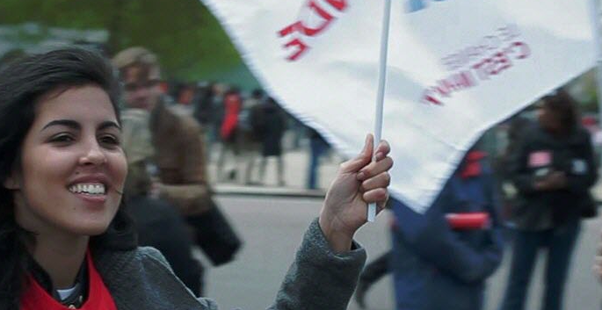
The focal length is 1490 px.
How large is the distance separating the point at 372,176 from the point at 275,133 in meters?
19.9

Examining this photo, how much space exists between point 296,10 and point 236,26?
14 centimetres

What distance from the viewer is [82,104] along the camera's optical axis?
2.36m

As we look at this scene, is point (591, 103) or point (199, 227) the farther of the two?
point (591, 103)

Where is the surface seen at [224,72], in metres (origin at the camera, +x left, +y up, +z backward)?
(2.47, 2.67, -48.40)

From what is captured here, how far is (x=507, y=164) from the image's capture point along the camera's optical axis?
8.79m

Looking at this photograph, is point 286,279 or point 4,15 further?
point 4,15

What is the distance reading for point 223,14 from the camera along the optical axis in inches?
124

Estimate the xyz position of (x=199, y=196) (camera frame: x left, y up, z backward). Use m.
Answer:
(0.42, -0.17, -6.22)

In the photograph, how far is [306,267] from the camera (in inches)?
95.8

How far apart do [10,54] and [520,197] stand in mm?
6133

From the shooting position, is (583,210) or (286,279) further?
(583,210)

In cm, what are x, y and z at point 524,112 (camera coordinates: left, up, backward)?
(-166, 31, -1127)

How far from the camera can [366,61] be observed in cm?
308

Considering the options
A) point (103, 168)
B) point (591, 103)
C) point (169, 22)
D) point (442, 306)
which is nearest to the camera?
point (103, 168)

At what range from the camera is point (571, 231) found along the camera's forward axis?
340 inches

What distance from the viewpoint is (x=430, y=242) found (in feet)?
19.5

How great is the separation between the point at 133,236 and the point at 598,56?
1134 millimetres

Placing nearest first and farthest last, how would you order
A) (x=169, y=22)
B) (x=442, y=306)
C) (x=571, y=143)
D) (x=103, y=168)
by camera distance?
(x=103, y=168) < (x=442, y=306) < (x=571, y=143) < (x=169, y=22)

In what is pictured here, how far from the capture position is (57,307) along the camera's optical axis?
7.66 feet

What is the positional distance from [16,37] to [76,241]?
29.2 m

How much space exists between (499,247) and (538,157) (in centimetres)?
251

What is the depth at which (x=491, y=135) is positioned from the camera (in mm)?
7615
